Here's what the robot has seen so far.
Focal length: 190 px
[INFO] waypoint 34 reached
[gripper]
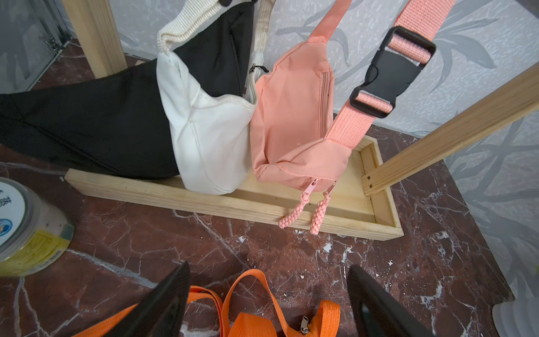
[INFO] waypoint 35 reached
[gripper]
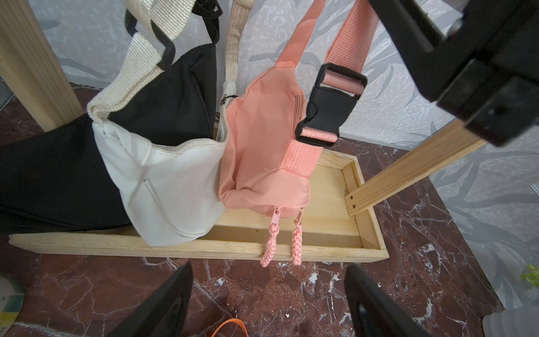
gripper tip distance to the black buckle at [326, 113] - 124mm
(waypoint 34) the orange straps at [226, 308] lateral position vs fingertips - 58mm to the left
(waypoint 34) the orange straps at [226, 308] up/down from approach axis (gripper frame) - 193mm down
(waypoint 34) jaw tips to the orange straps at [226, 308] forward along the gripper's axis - 89mm
